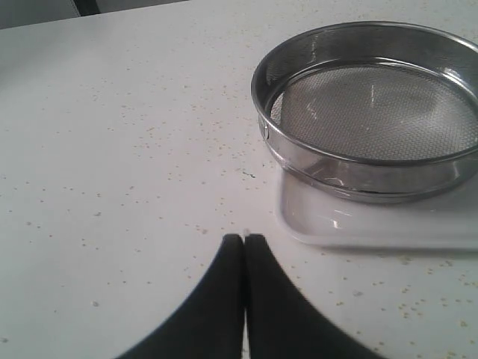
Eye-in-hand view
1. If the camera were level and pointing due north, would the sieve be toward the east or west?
East.
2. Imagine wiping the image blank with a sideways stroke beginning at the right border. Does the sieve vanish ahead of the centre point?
Yes.
